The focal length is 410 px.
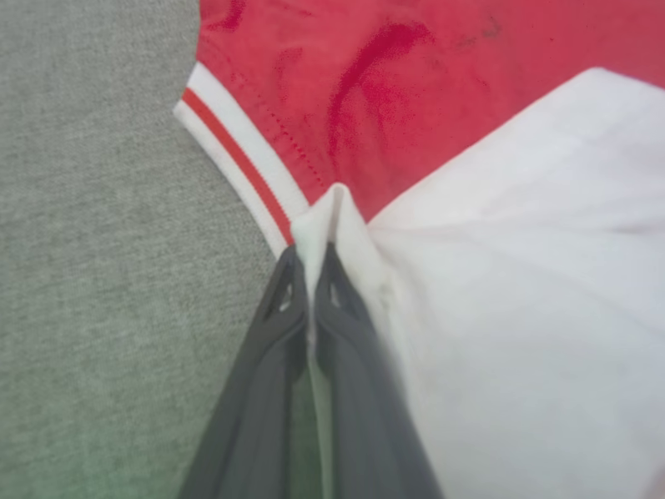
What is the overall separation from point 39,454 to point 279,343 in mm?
60

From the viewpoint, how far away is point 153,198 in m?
0.107

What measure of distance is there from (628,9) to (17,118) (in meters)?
0.212

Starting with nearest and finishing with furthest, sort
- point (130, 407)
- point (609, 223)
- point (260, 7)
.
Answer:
point (130, 407) → point (609, 223) → point (260, 7)

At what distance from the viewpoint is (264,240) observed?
0.104m

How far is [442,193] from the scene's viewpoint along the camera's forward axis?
113mm

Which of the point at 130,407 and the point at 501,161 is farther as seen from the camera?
the point at 501,161

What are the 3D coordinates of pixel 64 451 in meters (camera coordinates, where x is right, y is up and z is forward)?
(-0.056, -0.043, 0.086)

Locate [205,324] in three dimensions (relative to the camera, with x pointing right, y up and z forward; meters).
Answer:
(-0.030, -0.017, 0.096)

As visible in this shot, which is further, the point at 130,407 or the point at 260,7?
the point at 260,7

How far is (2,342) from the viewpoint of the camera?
0.092 m

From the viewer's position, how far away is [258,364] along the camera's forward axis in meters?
0.070

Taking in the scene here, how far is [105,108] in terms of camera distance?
0.387 feet

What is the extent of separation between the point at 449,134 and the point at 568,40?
0.206 ft

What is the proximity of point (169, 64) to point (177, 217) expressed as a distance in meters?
0.055

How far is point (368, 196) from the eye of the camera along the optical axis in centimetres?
11.2

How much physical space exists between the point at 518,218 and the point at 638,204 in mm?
37

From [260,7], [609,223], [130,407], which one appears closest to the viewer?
[130,407]

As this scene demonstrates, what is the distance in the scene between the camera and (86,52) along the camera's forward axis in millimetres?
127

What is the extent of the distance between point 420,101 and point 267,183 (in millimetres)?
56

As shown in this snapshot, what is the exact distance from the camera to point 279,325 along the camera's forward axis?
78mm

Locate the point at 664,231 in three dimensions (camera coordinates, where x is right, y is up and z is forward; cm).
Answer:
(9.2, 0.5, 11.0)
